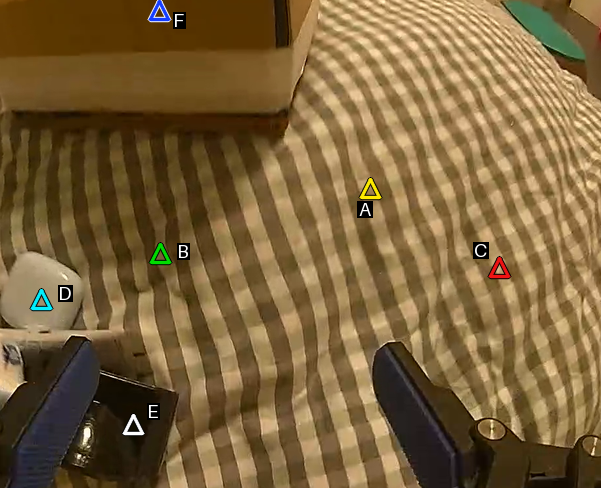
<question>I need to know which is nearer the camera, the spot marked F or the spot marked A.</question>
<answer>spot marked F</answer>
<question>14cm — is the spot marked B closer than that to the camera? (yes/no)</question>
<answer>no</answer>
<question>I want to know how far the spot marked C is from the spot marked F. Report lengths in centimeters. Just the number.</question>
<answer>24.5</answer>
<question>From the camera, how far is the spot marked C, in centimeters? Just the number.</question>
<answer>23.8</answer>
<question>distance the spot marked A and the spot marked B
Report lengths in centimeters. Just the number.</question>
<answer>13.0</answer>
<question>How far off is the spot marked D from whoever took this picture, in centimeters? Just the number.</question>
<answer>19.5</answer>
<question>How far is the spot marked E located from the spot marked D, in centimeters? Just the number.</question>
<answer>9.4</answer>
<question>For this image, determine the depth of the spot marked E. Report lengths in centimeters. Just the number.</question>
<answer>16.0</answer>
